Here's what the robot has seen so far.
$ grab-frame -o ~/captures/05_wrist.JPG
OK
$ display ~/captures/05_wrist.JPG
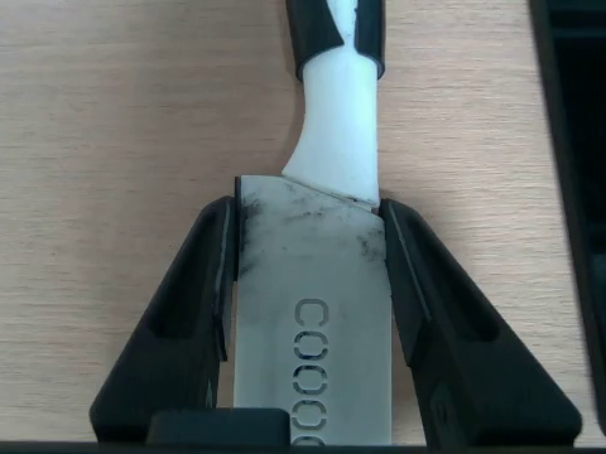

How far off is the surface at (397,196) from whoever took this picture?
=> approx. 12.7 centimetres
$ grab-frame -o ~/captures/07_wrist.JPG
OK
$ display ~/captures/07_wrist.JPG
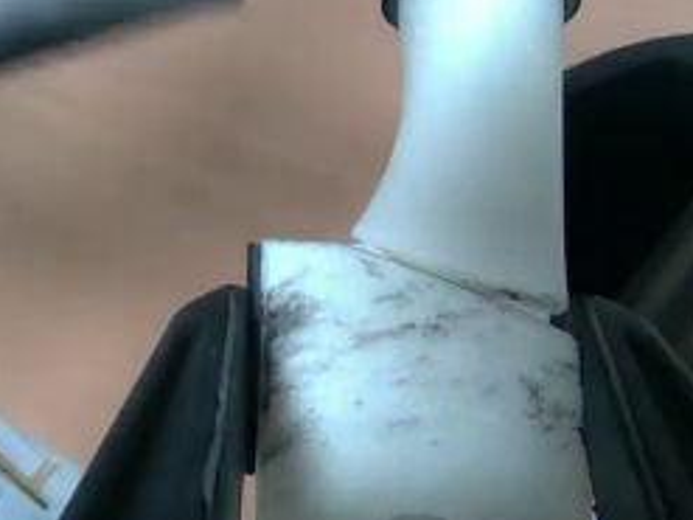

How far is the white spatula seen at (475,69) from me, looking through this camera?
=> approx. 12.9 centimetres
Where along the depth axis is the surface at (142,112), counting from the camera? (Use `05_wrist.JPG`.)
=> approx. 12.9 centimetres
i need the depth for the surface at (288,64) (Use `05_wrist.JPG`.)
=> approx. 13.4 centimetres
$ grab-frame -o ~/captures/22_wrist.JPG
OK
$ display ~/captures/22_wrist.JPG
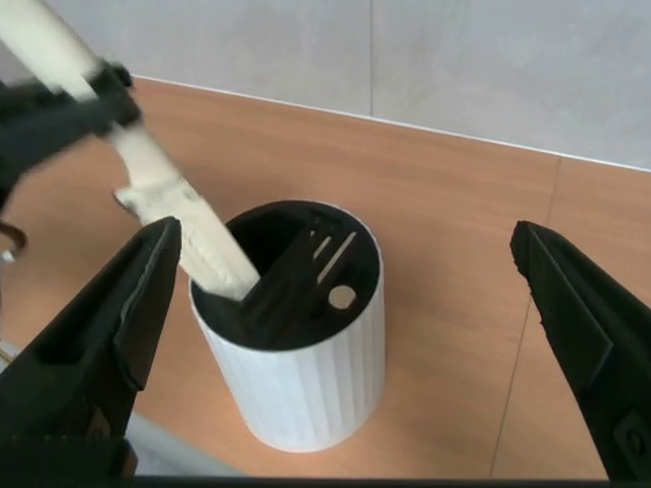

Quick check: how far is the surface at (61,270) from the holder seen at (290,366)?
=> approx. 49.8 centimetres
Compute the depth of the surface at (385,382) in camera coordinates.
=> approx. 46.7 centimetres
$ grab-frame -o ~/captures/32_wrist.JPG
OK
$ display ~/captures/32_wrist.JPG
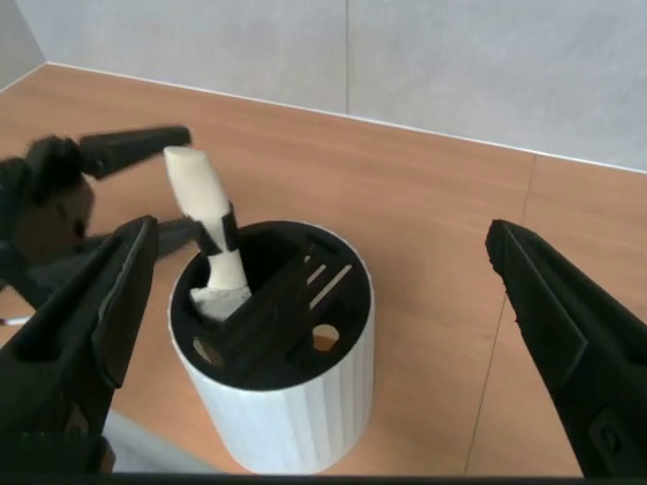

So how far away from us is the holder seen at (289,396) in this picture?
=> approx. 28.1 centimetres
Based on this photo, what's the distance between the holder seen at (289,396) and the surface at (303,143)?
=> approx. 54.9 centimetres
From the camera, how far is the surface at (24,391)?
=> approx. 6.4 centimetres
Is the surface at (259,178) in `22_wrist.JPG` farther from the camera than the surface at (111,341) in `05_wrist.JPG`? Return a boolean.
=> true
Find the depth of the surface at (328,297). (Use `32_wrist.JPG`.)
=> approx. 31.0 centimetres
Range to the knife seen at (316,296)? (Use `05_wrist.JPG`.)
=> approx. 11.2 centimetres
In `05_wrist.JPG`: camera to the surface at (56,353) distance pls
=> approx. 11.3 centimetres
